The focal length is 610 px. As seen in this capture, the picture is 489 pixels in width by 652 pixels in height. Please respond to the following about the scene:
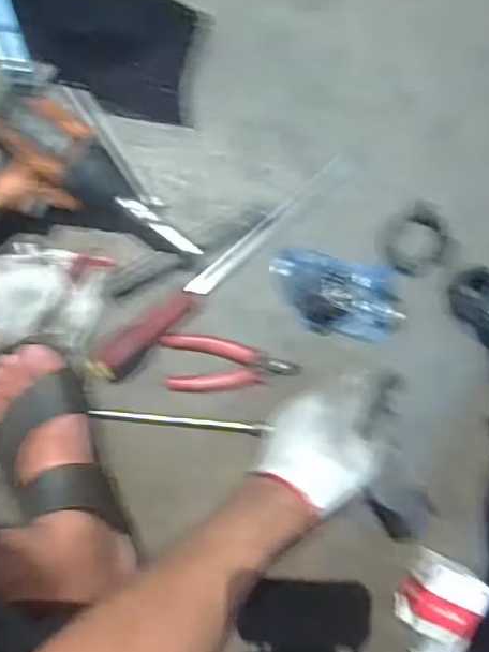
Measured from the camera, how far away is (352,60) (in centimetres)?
60.3

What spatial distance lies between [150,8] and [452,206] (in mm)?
332

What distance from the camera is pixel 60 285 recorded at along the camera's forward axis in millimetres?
564

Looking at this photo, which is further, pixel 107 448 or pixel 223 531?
pixel 107 448

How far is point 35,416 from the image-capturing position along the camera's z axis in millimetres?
542

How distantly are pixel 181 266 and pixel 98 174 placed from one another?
109 millimetres

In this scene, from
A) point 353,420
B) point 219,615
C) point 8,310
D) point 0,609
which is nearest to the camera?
point 0,609

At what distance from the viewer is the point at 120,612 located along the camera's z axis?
1.054ft

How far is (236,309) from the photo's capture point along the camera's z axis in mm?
604

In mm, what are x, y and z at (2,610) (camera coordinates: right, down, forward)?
(-139, 163, 324)

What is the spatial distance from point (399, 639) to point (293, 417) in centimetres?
27.9

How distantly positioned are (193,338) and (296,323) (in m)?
0.102

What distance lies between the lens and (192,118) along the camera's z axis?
60.6 centimetres

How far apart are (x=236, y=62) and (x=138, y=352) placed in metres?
0.283

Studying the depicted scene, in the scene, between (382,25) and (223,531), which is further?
(382,25)

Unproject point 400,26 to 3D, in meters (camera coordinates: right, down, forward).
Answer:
(0.134, -0.259, 0.593)

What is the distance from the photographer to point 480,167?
0.614 meters

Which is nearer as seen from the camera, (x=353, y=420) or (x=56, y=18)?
(x=353, y=420)

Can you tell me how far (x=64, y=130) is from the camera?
0.534 meters

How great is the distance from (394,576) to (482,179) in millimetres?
390

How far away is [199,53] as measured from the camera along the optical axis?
0.605m

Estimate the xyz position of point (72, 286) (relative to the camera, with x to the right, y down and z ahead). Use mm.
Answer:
(-164, -35, 577)

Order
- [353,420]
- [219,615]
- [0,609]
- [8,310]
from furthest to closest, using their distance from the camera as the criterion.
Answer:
[8,310] → [353,420] → [219,615] → [0,609]
